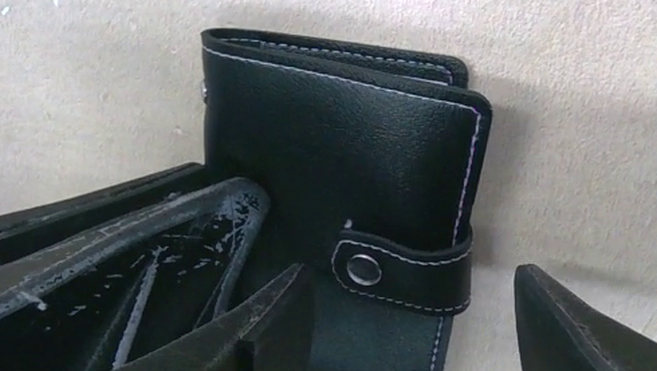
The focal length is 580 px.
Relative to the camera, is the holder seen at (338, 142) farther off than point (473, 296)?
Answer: No
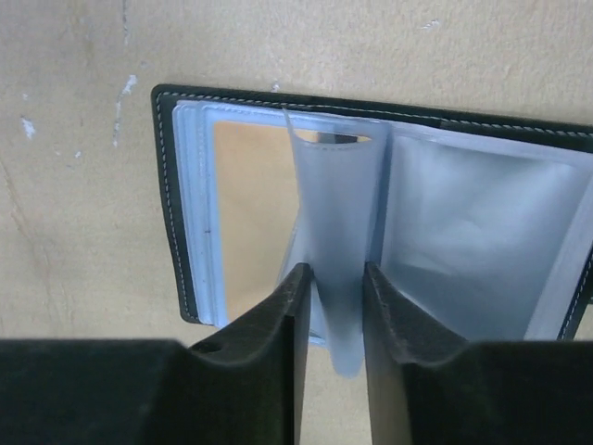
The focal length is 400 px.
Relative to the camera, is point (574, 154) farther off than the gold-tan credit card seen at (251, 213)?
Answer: No
